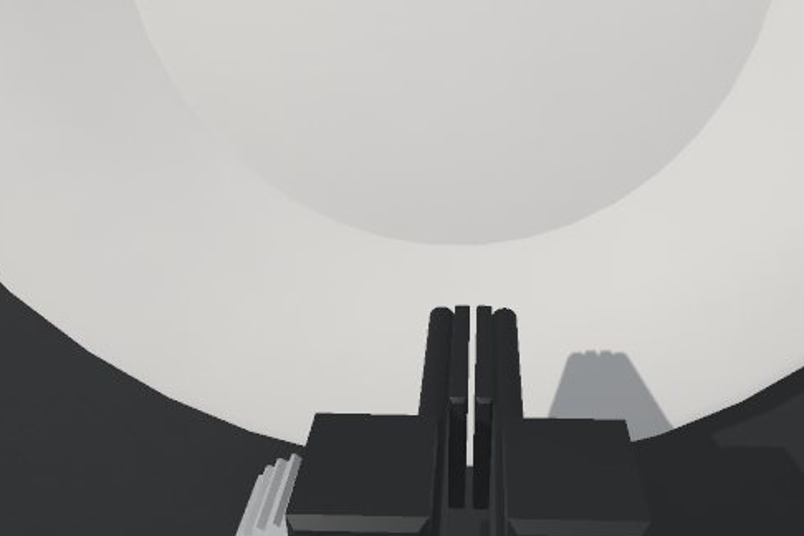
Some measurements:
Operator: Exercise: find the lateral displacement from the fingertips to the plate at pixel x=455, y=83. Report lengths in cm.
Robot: 0.4 to the left
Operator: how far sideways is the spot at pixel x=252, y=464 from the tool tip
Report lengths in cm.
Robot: 6.1 to the left
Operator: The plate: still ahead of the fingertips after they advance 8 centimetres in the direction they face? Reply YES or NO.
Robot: NO
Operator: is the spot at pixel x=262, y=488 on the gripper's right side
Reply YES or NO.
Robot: NO
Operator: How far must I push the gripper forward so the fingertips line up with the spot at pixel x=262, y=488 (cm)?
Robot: 4.4
